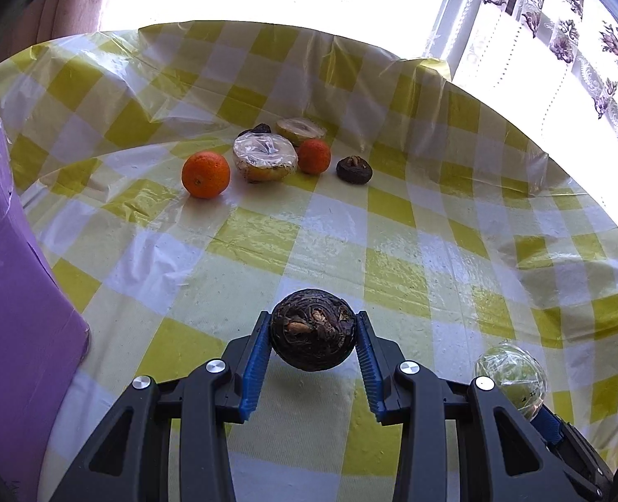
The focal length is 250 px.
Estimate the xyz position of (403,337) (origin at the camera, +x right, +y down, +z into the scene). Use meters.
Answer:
(0.063, 0.058, 0.156)

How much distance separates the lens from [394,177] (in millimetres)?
332

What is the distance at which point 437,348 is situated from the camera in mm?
154

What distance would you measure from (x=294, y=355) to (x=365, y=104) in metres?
0.335

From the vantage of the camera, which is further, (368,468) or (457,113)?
(457,113)

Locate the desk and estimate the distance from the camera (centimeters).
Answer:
[396, 247], 22.2 centimeters

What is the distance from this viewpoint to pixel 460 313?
0.182 meters

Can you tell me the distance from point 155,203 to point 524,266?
429mm

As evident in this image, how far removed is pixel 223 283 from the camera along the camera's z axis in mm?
154

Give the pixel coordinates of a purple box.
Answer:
[20,295]

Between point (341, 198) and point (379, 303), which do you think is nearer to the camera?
point (379, 303)

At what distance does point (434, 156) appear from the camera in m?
0.332

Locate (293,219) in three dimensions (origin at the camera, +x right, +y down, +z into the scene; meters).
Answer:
(-0.013, -0.026, 0.213)

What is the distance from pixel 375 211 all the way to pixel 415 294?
4.00 inches

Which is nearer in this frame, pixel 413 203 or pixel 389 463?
pixel 389 463

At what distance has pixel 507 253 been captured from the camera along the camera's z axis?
26.8 centimetres

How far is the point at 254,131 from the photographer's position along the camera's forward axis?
27.5cm

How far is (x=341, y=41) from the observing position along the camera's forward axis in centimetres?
25.9

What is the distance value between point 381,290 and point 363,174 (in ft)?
0.500

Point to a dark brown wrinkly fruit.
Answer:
[312,328]
